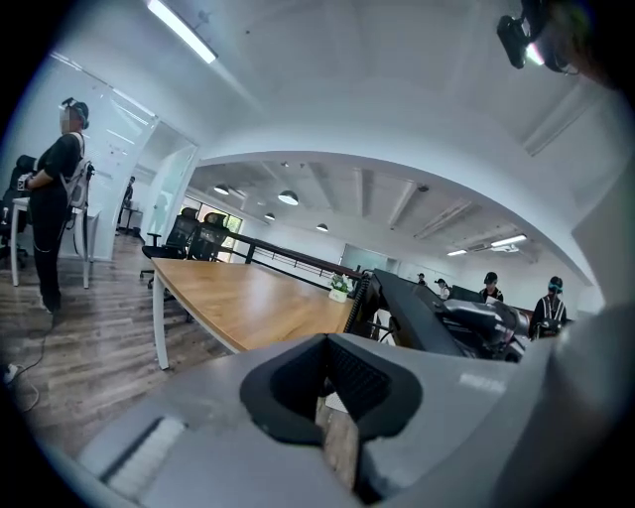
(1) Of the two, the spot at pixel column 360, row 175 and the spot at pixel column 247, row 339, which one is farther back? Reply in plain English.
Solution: Looking at the spot at pixel column 360, row 175 and the spot at pixel column 247, row 339, the one further back is the spot at pixel column 360, row 175.
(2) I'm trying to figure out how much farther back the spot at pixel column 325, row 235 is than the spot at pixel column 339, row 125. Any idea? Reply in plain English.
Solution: Measured from the camera, the spot at pixel column 325, row 235 sits behind the spot at pixel column 339, row 125 by 4.60 metres.
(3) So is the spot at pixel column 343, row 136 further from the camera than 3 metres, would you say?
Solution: nope
